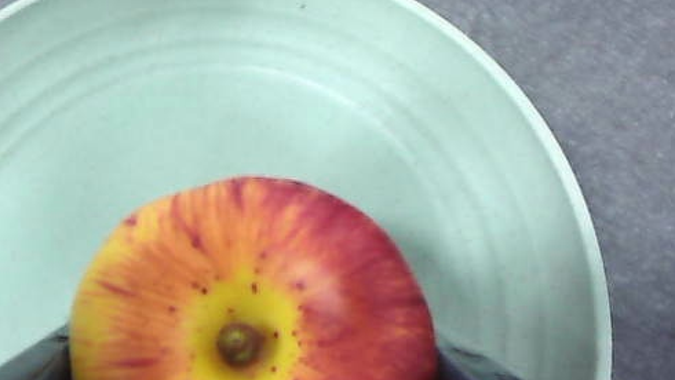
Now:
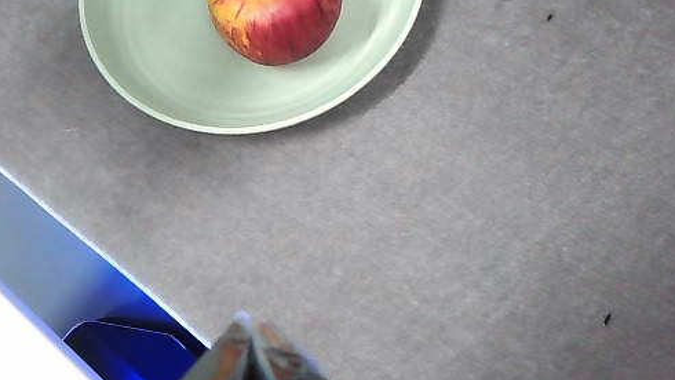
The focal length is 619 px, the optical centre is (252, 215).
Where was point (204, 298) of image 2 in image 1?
out of view
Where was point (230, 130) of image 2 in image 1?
out of view
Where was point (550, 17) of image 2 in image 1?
out of view
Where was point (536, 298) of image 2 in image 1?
out of view
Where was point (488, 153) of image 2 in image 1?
out of view
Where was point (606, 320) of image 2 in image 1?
out of view
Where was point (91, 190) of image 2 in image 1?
out of view
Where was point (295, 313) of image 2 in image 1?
out of view
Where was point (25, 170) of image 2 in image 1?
out of view
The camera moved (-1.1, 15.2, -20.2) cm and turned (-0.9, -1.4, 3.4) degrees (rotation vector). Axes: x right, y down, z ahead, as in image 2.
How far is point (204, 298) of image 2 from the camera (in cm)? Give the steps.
Same point in image 1: out of view, so can't triangulate
Depth by eye ~ 32.6 cm
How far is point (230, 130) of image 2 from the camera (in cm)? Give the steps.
Same point in image 1: out of view, so can't triangulate
Depth by eye ~ 33.6 cm
